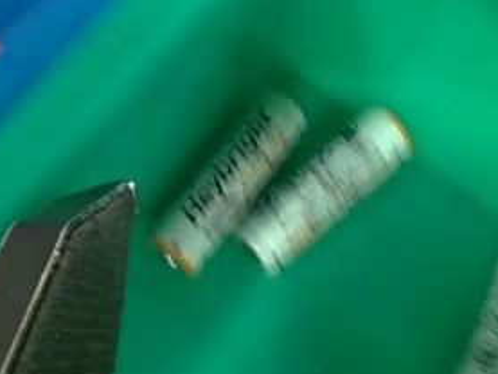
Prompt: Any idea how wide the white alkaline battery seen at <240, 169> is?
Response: 0.014 m

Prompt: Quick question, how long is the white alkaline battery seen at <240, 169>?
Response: 0.052 m

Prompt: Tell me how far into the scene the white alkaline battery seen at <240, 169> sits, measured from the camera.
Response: 0.176 m

